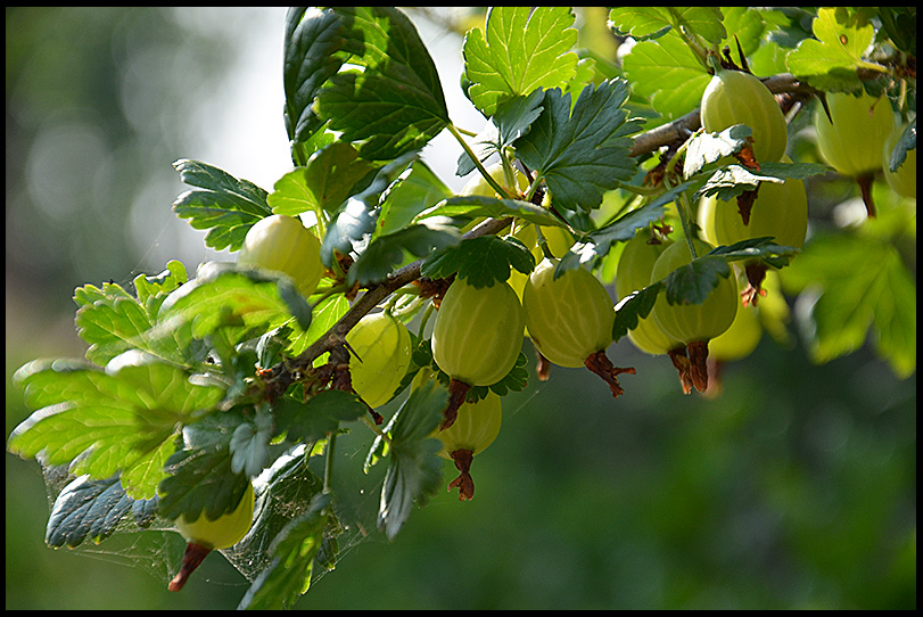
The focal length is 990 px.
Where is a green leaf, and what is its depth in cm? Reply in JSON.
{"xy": [108, 417], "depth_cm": 18.0}
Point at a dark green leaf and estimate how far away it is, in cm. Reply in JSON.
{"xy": [308, 72], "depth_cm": 19.8}
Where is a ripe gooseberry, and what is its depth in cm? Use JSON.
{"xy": [694, 314], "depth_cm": 20.5}
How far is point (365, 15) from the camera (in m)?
0.200
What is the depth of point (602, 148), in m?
0.200
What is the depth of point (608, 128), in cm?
20.0
